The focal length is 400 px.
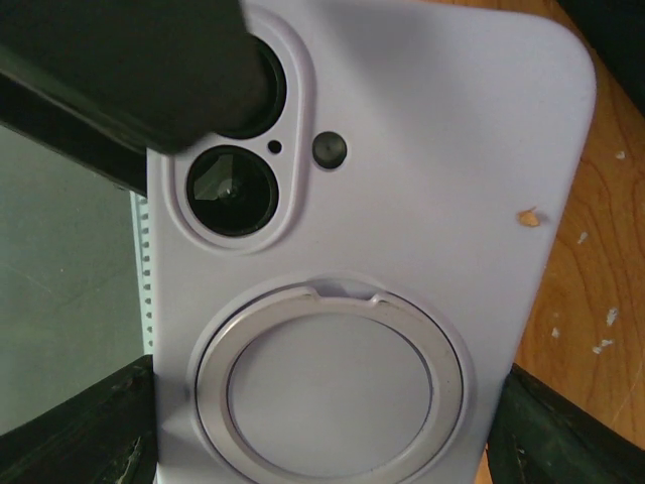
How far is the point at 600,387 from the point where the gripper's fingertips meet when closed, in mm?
130

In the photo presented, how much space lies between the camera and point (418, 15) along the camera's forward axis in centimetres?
6.1

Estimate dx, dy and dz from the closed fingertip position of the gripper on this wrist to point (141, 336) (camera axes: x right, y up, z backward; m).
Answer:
(-0.146, -0.044, -0.218)

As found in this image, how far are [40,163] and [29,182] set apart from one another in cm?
3.0

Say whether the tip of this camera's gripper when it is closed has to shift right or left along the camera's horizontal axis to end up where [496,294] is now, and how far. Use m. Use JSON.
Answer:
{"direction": "right", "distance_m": 0.031}

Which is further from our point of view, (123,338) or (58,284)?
(58,284)

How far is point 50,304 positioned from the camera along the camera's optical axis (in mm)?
394

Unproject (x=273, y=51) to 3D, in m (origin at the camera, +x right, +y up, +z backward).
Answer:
(-0.008, 0.030, -0.062)

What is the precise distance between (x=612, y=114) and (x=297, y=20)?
151 millimetres

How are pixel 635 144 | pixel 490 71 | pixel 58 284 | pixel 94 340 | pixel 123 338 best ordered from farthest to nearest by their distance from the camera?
pixel 58 284
pixel 94 340
pixel 123 338
pixel 635 144
pixel 490 71

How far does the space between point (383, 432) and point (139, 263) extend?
0.28 metres

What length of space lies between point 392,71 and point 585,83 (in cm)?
3.2

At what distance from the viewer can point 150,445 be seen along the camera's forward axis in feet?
0.27

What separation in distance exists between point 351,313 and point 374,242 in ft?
0.05

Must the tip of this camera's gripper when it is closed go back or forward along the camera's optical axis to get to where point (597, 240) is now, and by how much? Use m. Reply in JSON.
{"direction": "forward", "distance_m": 0.062}

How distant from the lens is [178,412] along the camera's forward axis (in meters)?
0.08

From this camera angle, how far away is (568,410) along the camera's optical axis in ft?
0.23

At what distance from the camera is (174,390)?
8.1 cm

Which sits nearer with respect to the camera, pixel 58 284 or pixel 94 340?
pixel 94 340

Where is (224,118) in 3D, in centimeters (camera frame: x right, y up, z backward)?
(-1.1, 1.4, -4.4)

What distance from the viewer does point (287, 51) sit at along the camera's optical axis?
0.06m

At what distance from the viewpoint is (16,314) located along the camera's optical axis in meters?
0.44

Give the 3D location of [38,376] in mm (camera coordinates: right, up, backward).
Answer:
(-299, -144, -412)

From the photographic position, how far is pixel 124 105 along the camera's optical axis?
0.125 feet

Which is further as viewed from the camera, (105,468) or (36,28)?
(105,468)

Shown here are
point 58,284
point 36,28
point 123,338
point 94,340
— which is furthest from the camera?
point 58,284

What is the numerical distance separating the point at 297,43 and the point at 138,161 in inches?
1.76
